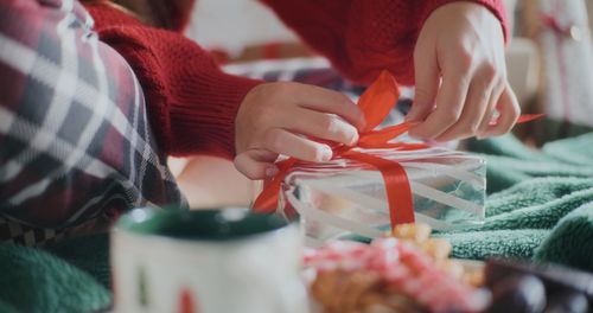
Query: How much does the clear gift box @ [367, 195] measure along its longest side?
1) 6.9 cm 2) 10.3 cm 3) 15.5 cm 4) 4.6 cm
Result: 3)
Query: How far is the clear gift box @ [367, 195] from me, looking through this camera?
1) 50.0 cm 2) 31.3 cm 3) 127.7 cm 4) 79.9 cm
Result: 4)
